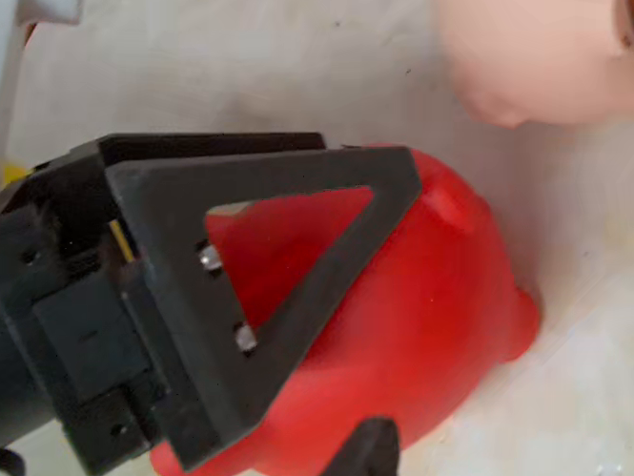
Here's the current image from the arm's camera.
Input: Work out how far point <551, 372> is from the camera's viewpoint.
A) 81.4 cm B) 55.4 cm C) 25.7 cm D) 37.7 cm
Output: C) 25.7 cm
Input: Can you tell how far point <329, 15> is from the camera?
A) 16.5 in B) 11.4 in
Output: A) 16.5 in
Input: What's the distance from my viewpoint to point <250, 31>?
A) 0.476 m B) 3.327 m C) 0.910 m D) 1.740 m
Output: A) 0.476 m
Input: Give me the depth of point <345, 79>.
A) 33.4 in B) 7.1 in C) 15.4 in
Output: C) 15.4 in
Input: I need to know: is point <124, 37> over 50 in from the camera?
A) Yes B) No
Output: B) No
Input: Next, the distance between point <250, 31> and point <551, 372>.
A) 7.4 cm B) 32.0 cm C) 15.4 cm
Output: B) 32.0 cm
